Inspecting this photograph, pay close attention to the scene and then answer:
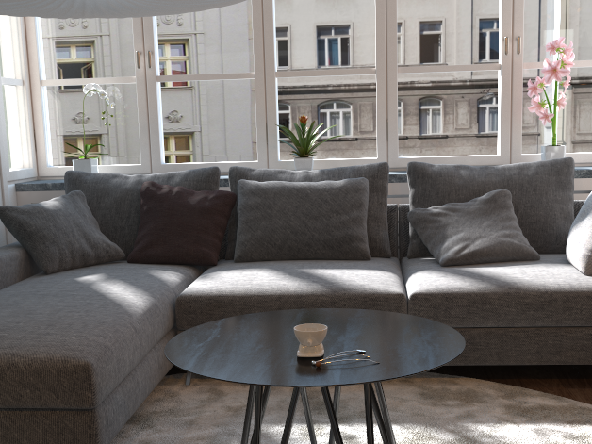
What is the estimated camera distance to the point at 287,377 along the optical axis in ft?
6.59

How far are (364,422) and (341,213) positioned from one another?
1297 mm

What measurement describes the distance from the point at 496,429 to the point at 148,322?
1.32m

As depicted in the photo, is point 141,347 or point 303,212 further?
point 303,212

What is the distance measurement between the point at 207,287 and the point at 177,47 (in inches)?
2352

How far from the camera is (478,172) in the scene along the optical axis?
418 centimetres

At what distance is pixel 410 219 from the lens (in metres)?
4.03

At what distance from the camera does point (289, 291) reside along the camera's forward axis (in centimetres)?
341

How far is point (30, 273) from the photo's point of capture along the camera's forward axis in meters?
3.94

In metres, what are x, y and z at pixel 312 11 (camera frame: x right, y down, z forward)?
(1.16, -14.69, 59.68)

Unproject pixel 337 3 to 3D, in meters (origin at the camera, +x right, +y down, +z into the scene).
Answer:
(2.92, -15.13, 59.09)

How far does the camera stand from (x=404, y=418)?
118 inches

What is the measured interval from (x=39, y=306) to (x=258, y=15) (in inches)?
92.6

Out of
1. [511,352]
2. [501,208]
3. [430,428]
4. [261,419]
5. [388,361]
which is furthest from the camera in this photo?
[501,208]

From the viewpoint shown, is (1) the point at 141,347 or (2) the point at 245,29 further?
(2) the point at 245,29

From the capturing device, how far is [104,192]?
14.1 feet

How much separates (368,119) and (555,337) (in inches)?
2224

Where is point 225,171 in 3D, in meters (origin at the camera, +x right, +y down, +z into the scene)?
(-0.41, -0.29, 4.88)

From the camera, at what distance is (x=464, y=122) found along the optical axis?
56.9 metres

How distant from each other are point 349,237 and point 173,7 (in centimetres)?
166

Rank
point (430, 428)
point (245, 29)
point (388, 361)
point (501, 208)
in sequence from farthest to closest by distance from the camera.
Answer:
1. point (245, 29)
2. point (501, 208)
3. point (430, 428)
4. point (388, 361)

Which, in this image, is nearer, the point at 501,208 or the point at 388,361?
the point at 388,361

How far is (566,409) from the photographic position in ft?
10.0
